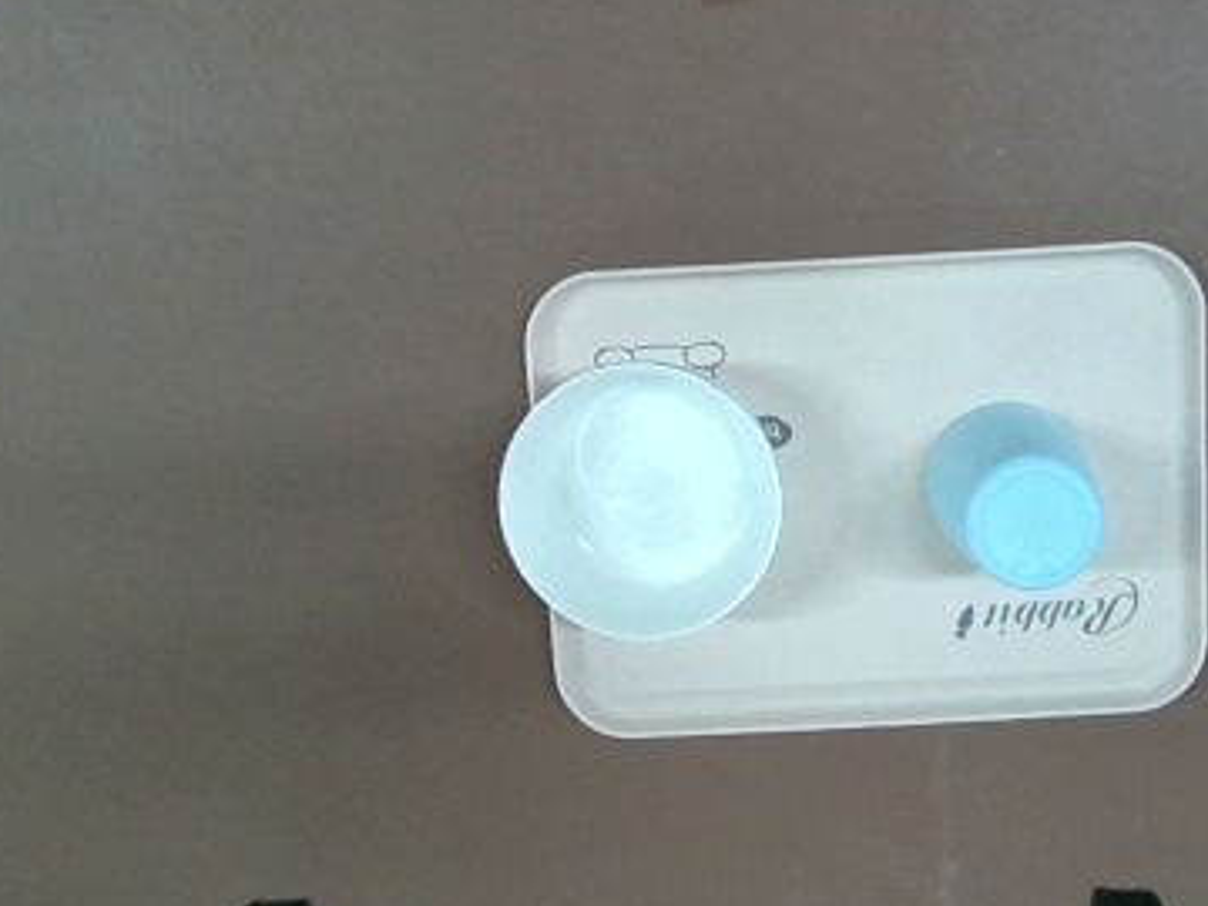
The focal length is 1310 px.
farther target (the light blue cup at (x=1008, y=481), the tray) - the tray
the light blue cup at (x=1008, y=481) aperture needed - 6.4 cm
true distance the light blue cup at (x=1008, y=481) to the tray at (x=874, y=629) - 13.3 cm
